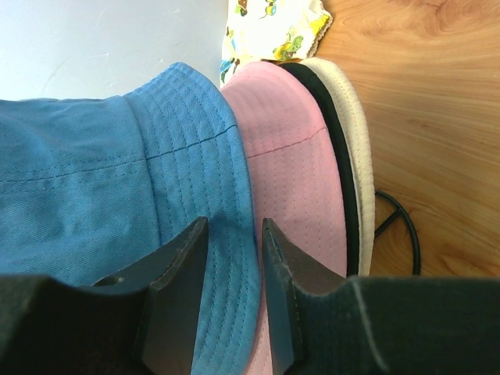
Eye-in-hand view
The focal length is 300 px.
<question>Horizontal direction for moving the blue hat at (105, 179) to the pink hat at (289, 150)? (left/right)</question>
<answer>Right.</answer>
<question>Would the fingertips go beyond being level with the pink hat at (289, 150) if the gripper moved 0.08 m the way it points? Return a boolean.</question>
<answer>True</answer>
